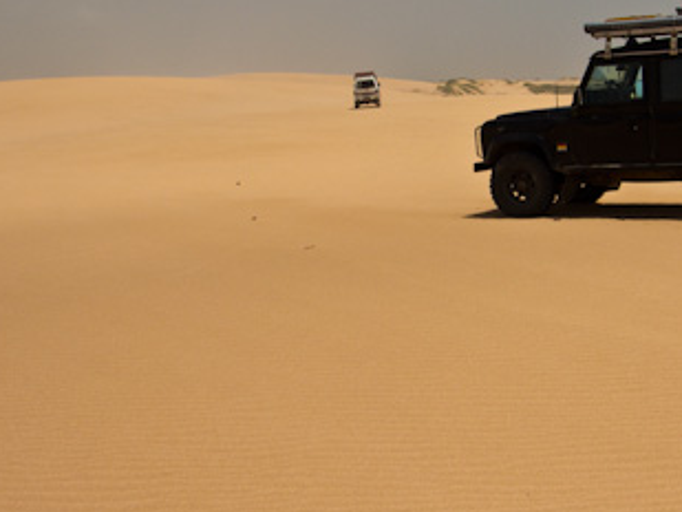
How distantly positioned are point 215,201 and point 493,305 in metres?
10.6

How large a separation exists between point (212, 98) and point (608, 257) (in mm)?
51558

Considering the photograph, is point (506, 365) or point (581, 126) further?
point (581, 126)

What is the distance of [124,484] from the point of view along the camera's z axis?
513cm

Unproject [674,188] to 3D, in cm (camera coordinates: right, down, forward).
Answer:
(553, -110, 1757)

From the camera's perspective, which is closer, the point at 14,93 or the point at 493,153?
the point at 493,153

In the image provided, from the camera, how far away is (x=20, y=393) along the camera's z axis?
6764mm

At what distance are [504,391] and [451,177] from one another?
1506 centimetres

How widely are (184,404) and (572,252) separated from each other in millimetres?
5474

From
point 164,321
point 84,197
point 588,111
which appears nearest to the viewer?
point 164,321

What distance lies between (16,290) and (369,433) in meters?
5.98

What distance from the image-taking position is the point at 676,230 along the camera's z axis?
11803mm

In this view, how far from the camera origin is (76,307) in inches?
372

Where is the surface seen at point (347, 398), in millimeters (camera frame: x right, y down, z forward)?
(48, 780, 6166)

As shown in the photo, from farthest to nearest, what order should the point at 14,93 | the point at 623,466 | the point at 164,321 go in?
the point at 14,93, the point at 164,321, the point at 623,466

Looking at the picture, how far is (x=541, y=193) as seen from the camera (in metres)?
13.6

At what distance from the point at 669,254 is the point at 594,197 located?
179 inches

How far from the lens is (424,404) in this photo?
5.94m

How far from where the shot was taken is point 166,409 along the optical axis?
6.21 m

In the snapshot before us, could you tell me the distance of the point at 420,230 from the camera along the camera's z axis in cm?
1309

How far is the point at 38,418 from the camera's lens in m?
6.24

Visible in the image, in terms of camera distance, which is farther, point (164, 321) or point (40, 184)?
point (40, 184)

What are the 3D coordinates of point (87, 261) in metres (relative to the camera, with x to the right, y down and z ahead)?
(-2.72, 0.03, 12.21)
